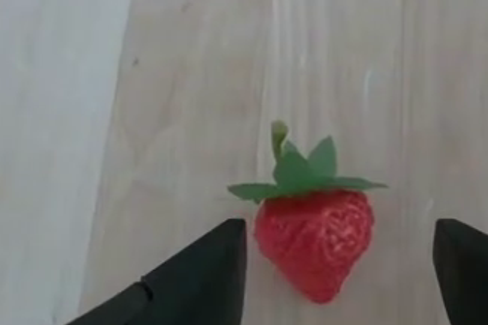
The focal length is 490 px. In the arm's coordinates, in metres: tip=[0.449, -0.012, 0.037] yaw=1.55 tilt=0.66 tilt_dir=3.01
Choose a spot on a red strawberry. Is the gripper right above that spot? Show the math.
Red strawberry: pixel (316, 228)
Where the gripper would land: (337, 251)
Offset right in the picture ≈ -0.005 m
Offset up in the picture ≈ 0.005 m
Picture right, in the arm's axes = (cos(yaw), sin(yaw)) = (cos(1.55), sin(1.55)) = (0.021, 1.000)
Picture up, in the arm's axes = (-sin(yaw), cos(yaw)) = (-1.000, 0.021)
Move = offset right × picture right + offset up × picture up = -0.005 × (0.021, 1.000) + 0.005 × (-1.000, 0.021) = (-0.005, -0.005) m
Target = tip + move = (0.449, -0.012) + (-0.005, -0.005) = (0.444, -0.017) m
Length of the move = √((-0.005)² + (-0.005)²) = 0.007 m
Lined up (within 0.02 m)? 0.007 < 0.02, so yes
